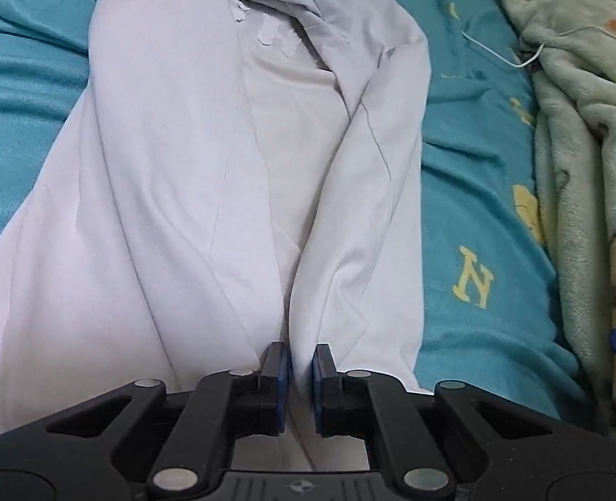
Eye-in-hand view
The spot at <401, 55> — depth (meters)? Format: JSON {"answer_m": 0.301}
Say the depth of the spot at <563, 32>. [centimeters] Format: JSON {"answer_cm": 51.1}
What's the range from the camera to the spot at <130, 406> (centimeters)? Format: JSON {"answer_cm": 8.1}
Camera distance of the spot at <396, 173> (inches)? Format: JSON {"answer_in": 9.1}
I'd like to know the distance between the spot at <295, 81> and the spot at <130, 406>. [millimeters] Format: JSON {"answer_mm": 239}
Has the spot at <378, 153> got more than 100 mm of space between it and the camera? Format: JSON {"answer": true}
